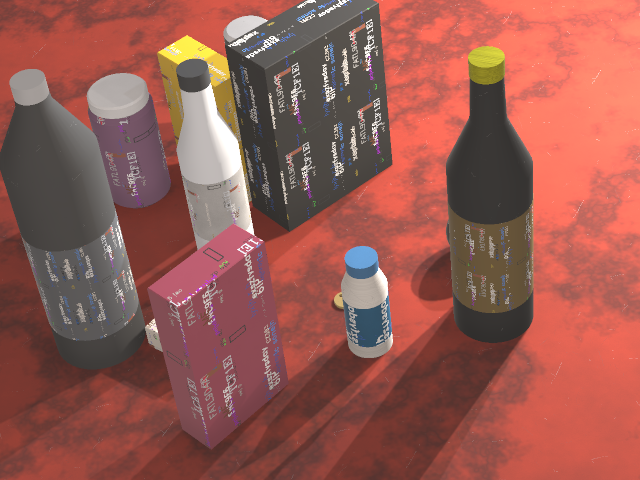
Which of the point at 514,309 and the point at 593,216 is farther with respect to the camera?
the point at 593,216

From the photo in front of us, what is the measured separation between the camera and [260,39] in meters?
1.405

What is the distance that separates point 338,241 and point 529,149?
0.243 metres

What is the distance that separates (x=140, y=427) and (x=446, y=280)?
0.334 m

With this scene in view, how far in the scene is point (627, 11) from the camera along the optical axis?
1.742m

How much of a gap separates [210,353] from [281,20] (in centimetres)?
36.9

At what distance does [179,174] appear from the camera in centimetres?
159.7

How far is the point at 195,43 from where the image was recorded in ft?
4.892

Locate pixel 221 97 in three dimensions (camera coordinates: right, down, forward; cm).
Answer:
(-9.8, -14.2, 144.6)

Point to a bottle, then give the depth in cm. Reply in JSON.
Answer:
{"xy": [209, 159], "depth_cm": 138.0}

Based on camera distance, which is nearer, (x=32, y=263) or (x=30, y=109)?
(x=30, y=109)

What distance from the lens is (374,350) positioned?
53.50 inches

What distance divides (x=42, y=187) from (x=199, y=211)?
8.83 inches

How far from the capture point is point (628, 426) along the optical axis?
4.180ft

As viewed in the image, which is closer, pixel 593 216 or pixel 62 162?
pixel 62 162

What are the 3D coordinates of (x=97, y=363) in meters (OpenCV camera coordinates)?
(-0.213, 0.118, 1.385)

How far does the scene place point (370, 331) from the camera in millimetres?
1341

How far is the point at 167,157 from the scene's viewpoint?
162.2cm
